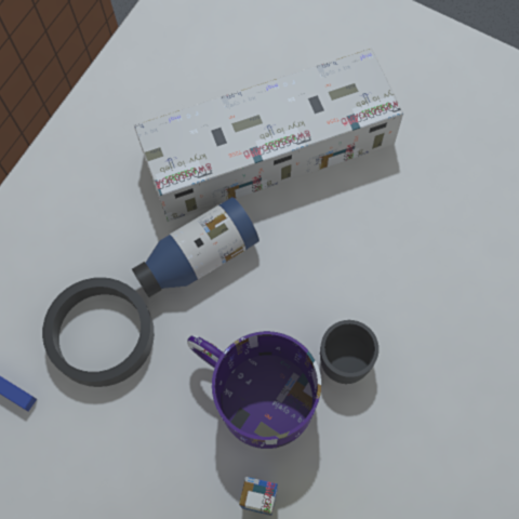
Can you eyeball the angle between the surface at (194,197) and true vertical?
0°
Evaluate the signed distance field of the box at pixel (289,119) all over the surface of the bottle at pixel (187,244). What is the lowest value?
0.4 in
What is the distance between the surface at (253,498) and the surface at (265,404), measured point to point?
4.1 in
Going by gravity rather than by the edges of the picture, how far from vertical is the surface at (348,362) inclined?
90°
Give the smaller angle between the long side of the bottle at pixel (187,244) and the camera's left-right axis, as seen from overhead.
33°
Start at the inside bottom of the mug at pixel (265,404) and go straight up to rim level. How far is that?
2.7 in
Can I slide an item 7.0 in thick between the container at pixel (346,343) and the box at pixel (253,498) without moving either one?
no
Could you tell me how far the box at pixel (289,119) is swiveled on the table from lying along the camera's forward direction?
72°
